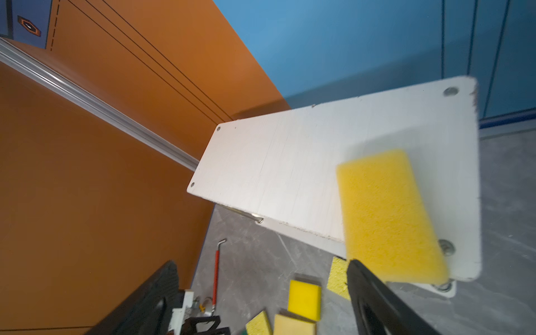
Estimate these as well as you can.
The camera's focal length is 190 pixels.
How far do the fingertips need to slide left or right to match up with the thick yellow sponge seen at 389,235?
Right 11.2 cm
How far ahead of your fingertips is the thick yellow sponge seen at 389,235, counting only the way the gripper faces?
6.0 cm
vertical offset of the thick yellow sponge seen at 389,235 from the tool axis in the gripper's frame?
Down 3.9 cm
